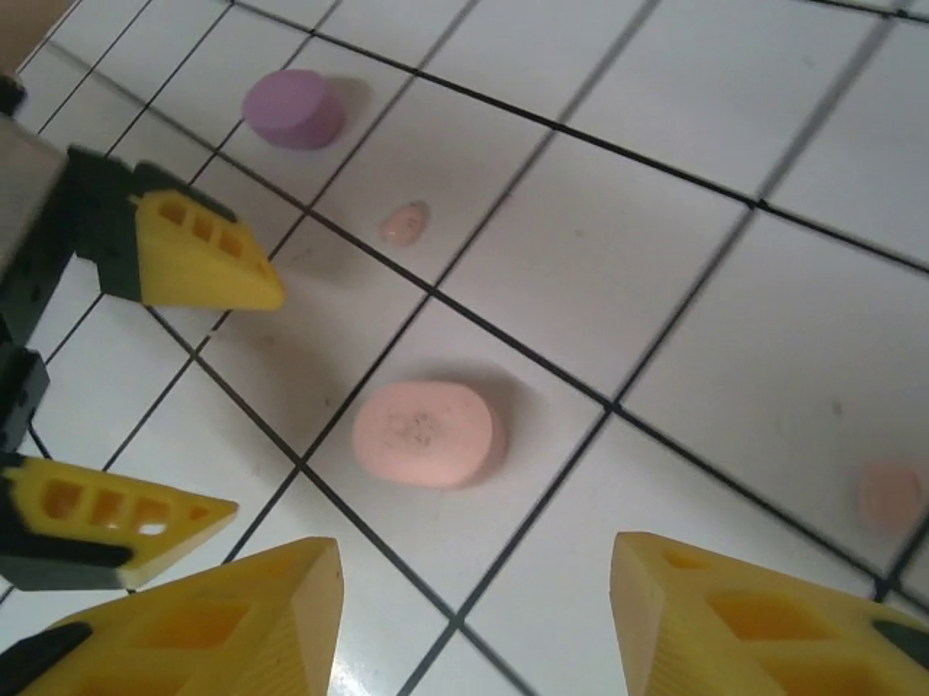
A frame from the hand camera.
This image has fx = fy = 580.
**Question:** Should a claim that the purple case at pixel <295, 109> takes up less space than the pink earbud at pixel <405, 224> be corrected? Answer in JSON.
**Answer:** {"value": "yes"}

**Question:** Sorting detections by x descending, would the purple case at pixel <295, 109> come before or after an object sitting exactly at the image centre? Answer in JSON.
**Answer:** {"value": "after"}

